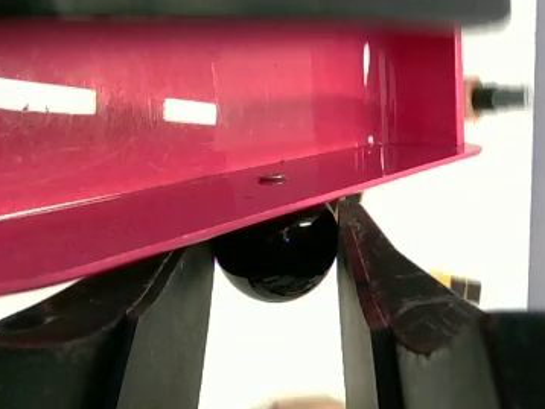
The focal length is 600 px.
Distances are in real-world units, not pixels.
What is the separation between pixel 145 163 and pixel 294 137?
54 mm

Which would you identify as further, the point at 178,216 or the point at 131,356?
the point at 178,216

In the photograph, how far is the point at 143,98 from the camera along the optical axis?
0.483ft

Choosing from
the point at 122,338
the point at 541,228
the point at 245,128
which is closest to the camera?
the point at 122,338

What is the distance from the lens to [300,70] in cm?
18.7

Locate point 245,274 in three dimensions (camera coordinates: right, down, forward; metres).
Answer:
(-0.006, 0.015, 0.135)

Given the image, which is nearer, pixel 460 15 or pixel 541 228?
pixel 460 15

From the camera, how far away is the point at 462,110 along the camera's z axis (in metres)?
0.196

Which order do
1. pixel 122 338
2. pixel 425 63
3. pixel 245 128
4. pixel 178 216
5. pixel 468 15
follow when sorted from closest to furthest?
pixel 122 338, pixel 178 216, pixel 468 15, pixel 245 128, pixel 425 63

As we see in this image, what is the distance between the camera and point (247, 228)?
0.135 metres

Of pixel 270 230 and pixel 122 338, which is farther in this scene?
pixel 270 230

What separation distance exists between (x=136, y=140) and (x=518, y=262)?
679mm

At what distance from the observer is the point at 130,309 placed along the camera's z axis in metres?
0.084

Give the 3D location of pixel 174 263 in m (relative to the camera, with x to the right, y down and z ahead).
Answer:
(-0.017, 0.010, 0.106)

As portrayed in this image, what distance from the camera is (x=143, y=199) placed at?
13.8cm

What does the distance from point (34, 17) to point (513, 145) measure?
70.1 cm

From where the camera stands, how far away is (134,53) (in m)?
0.146

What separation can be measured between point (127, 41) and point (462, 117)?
112mm

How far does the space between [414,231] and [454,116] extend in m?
0.340

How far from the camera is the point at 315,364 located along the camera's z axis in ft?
1.404

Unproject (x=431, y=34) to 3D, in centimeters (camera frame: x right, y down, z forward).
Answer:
(5.4, -5.8, 19.7)

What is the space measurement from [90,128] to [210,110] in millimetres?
35

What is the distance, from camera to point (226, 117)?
165 millimetres
